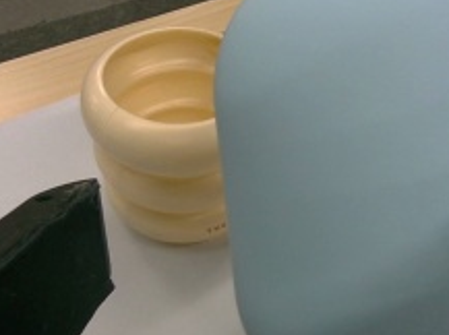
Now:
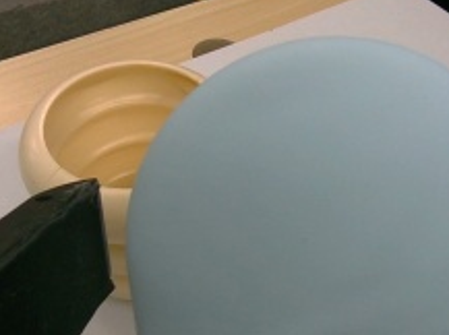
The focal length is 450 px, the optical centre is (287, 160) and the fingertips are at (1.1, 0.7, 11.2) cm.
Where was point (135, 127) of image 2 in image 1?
[179, 91]
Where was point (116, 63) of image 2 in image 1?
[159, 29]
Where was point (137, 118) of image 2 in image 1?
[180, 83]
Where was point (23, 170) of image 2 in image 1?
[87, 120]
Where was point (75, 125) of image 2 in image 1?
[129, 81]
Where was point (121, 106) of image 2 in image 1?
[165, 70]
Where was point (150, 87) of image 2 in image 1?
[188, 53]
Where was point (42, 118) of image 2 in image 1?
[102, 71]
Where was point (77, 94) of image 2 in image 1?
[127, 56]
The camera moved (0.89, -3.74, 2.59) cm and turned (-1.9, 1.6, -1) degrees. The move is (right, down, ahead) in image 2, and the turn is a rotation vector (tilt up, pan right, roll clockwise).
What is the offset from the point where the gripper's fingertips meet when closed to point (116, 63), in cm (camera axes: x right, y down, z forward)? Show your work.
Same point in image 1: (159, 29)
Lens distortion: small
Corrected for the turn = (159, 29) rotated by (1.9, -1.6, 1) degrees = (146, 9)
Parallax in y = 9 - 63 = -54 px
Pixels from centre = 9 - 160 = -151 px
Depth = (focal length × move down - pixels from centre × move ahead) / parallax = (450 × (-3.74) - (-151) × 2.59) / (-54) = (-1683 - (-391.09)) / (-54) = -1291.91 / (-54) = 23.9 cm
Right of the camera = (x - centre x) × depth / focal length = (116 - 287) × 23.9 / 450 = -9.1 cm
Down from the camera = (y - centre y) × depth / focal length = (63 - 160) × 23.9 / 450 = -5.2 cm
From the fingertips = (right, down, depth) - fingertips = (-9.1, -5.2, 23.9) - (1.1, 0.7, 11.2) = (-10.2, -5.9, 12.7) cm
Would closing now pinch that exact spot? no
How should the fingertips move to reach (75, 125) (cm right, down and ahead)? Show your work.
Same point in image 1: (129, 81)
Lens distortion: small
Corrected for the turn = (129, 81) rotated by (1.9, -1.6, 1) degrees = (115, 62)
Parallax in y = 62 - 125 = -63 px
Pixels from centre = 62 - 160 = -98 px
Depth = (focal length × move down - pixels from centre × move ahead) / parallax = (450 × (-3.74) - (-98) × 2.59) / (-63) = (-1683 - (-253.82)) / (-63) = -1429.18 / (-63) = 22.7 cm
Right of the camera = (x - centre x) × depth / focal length = (75 - 287) × 22.7 / 450 = -10.7 cm
Down from the camera = (y - centre y) × depth / focal length = (125 - 160) × 22.7 / 450 = -1.8 cm
From the fingertips = (right, down, depth) - fingertips = (-10.7, -1.8, 22.7) - (1.1, 0.7, 11.2) = (-11.8, -2.5, 11.5) cm
Would closing now pinch that exact spot? no
